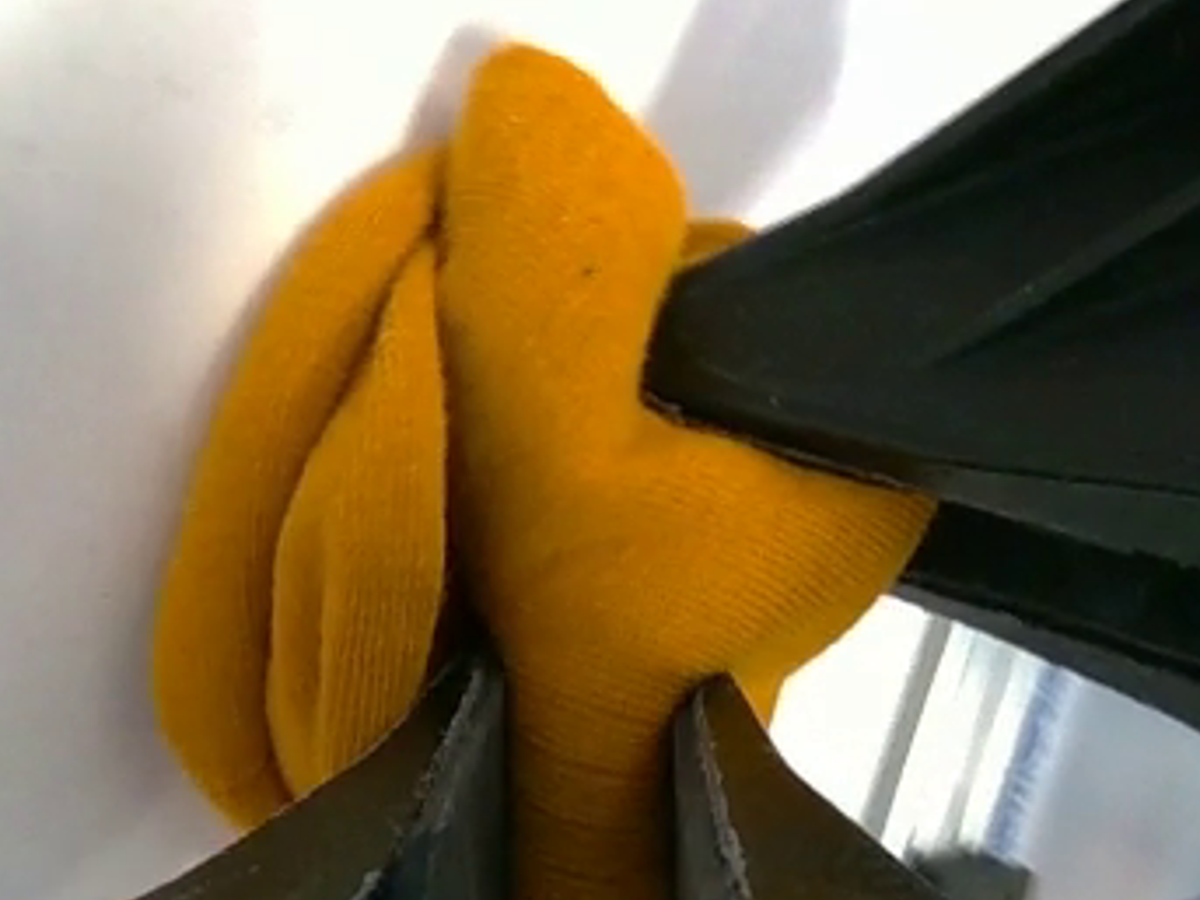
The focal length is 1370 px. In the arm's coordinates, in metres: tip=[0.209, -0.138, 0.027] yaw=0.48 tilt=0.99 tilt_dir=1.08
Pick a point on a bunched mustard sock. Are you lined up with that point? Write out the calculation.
Bunched mustard sock: at (589, 453)
Spot straight below the gripper: (439, 609)
Gap right in the image: about -0.008 m, after correcting for the viewing angle (in raw pixels, the point is right of the landing spot)
Gap up in the image: about 0.030 m
Image right, in the arm's axes = (cos(yaw), sin(yaw)) = (cos(0.48), sin(0.48)) = (0.887, 0.462)
Image up, in the arm's axes = (-sin(yaw), cos(yaw)) = (-0.462, 0.887)
Move = gap right * image right + gap up * image up = -0.008 * (0.887, 0.462) + 0.030 * (-0.462, 0.887) = (-0.021, 0.023) m
Target = tip + move = (0.209, -0.138) + (-0.021, 0.023) = (0.188, -0.115) m
Distance to move = sqrt((-0.021)^2 + 0.023^2) = 0.031 m
Lined up (within 0.02 m)? 0.031 >= 0.02, so no
